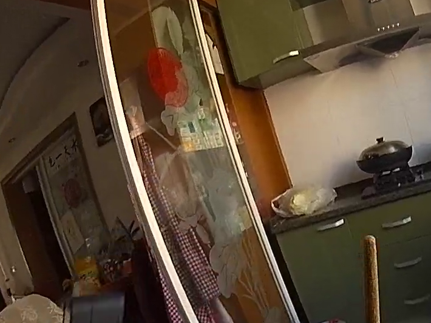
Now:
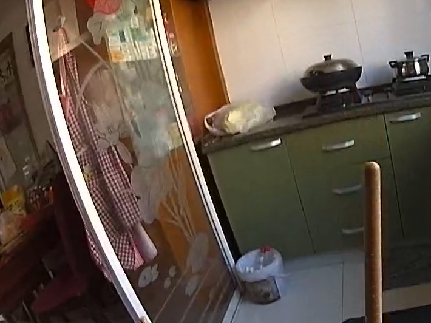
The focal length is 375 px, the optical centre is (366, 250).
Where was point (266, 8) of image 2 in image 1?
[318, 94]
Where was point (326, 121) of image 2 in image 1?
[383, 201]
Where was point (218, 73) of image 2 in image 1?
[280, 158]
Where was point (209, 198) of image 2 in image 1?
[279, 275]
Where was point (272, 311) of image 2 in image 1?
out of view
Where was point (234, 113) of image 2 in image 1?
[298, 196]
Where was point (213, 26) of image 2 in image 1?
[271, 114]
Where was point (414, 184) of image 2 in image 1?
out of view
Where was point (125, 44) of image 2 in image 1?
[195, 134]
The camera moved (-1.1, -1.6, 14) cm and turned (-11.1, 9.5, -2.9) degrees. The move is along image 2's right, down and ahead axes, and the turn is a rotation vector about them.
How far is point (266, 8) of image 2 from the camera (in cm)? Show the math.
Match in image 1: (318, 94)
Lens distortion: too large to triangulate
Depth by eye ≈ 178.3 cm
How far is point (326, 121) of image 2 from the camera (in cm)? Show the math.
Match in image 1: (383, 201)
Lens distortion: too large to triangulate
Depth by eye ≈ 162.4 cm
